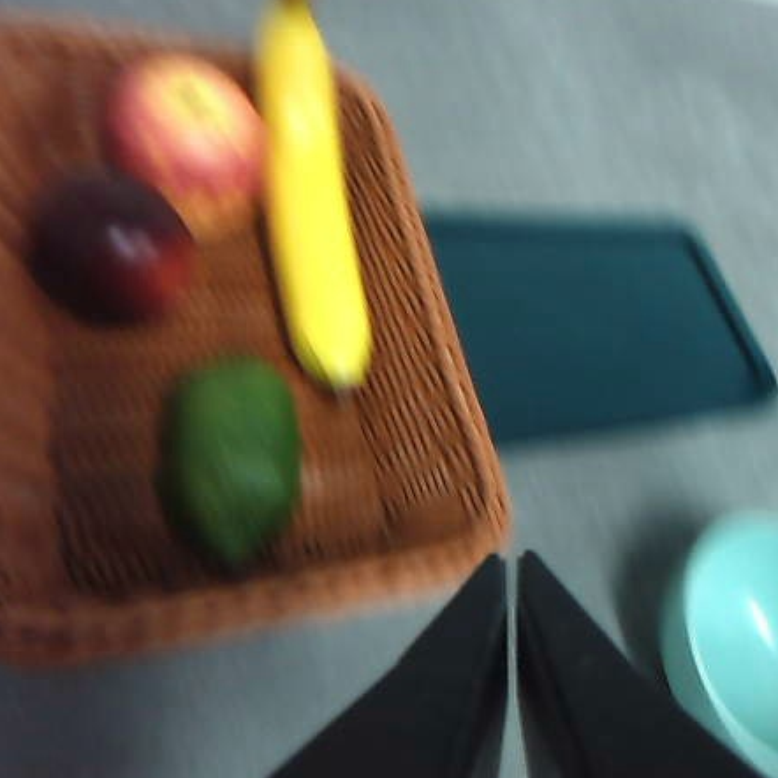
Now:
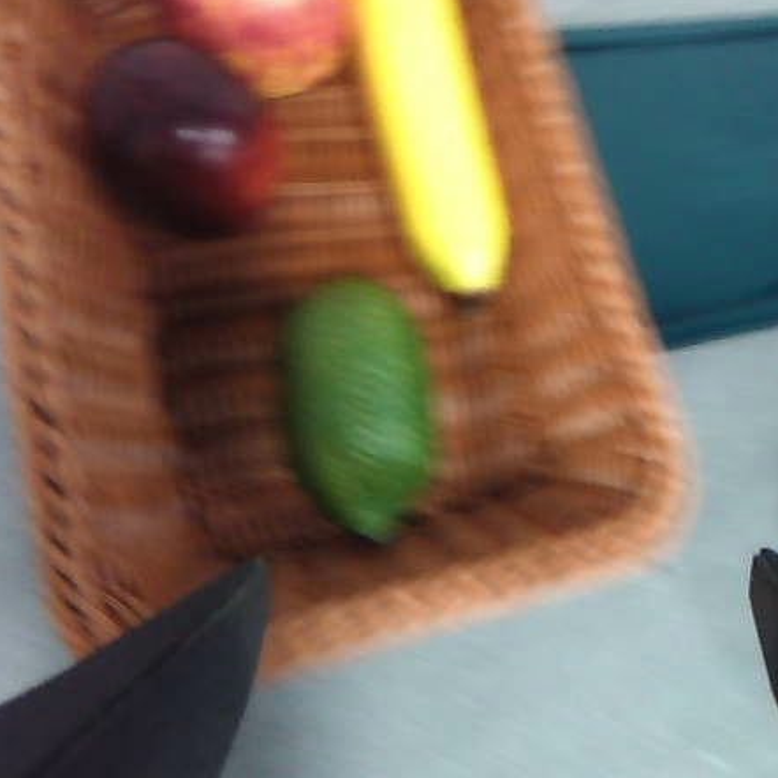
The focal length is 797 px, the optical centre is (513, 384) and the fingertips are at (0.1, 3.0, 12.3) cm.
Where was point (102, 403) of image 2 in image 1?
[4, 437]
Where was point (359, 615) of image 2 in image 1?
[215, 606]
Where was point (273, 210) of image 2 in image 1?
[180, 310]
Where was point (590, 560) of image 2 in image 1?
[419, 574]
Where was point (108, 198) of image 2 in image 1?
[34, 290]
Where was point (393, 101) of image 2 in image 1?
[288, 230]
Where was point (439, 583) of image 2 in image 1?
[290, 586]
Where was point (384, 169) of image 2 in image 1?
[277, 291]
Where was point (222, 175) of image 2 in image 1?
[140, 271]
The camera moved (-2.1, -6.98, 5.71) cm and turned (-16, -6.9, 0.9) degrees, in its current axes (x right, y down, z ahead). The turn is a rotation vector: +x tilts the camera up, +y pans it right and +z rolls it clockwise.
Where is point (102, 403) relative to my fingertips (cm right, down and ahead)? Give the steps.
Match in image 1: (4, 437)
Lens distortion: small
Corrected for the turn = (4, 437) rotated by (16, 6.9, -0.9) degrees = (122, 222)
Disparity in y = 222 - 403 = -181 px
Pixels from centre = 222 - 384 = -162 px
Depth = (focal length · move down - pixels from centre · move ahead) / disparity = (797 · (-6.98) - (-162) · 5.71) / (-181) = (-5563.06 - (-925.02)) / (-181) = -4638.04 / (-181) = 25.6 cm
Right of the camera = (x - centre x) · depth / focal length = (102 - 513) · 25.6 / 797 = -13.2 cm
Down from the camera = (y - centre y) · depth / focal length = (403 - 384) · 25.6 / 797 = 0.6 cm
Offset = (right, down, depth) - fingertips = (-13.2, 0.6, 25.6) - (0.1, 3.0, 12.3) = (-13.3, -2.4, 13.3) cm
Between the fingers? no
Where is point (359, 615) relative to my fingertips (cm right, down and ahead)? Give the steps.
Match in image 1: (215, 606)
Lens distortion: small
Corrected for the turn = (215, 606) rotated by (16, 6.9, -0.9) degrees = (331, 378)
Disparity in y = 378 - 615 = -237 px
Pixels from centre = 378 - 384 = -6 px
Depth = (focal length · move down - pixels from centre · move ahead) / disparity = (797 · (-6.98) - (-6) · 5.71) / (-237) = (-5563.06 - (-34.26)) / (-237) = -5528.8 / (-237) = 23.3 cm
Right of the camera = (x - centre x) · depth / focal length = (359 - 513) · 23.3 / 797 = -4.5 cm
Down from the camera = (y - centre y) · depth / focal length = (615 - 384) · 23.3 / 797 = 6.8 cm
Offset = (right, down, depth) - fingertips = (-4.5, 6.8, 23.3) - (0.1, 3.0, 12.3) = (-4.6, 3.8, 11.0) cm
Between the fingers? no
